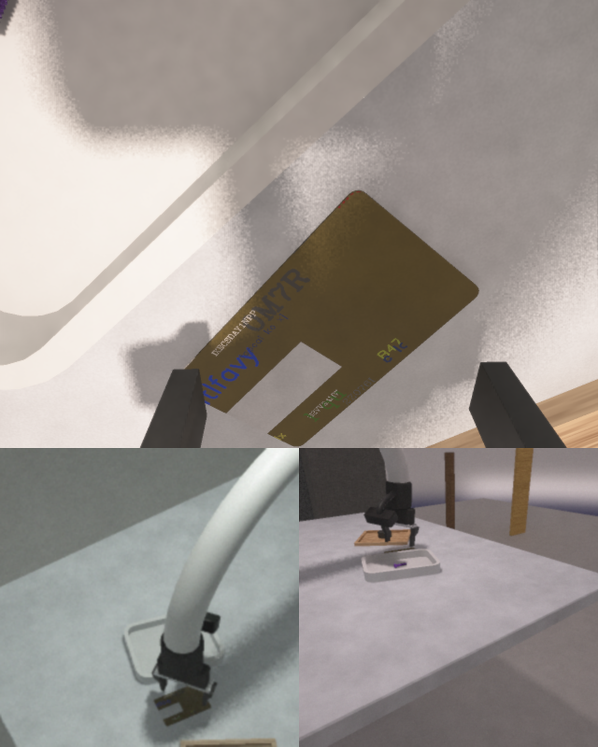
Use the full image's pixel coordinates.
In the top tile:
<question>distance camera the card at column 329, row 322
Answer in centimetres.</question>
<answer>Depth: 12.8 cm.</answer>
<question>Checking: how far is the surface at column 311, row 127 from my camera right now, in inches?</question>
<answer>It's roughly 3.2 in from the lens.</answer>
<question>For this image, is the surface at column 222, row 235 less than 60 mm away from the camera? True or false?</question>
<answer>False.</answer>
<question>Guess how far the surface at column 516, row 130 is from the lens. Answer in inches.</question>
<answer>Looks like 4.2 in.</answer>
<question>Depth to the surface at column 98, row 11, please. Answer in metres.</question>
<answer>Approximately 0.085 m.</answer>
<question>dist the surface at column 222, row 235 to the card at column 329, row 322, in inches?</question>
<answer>Around 1.7 in.</answer>
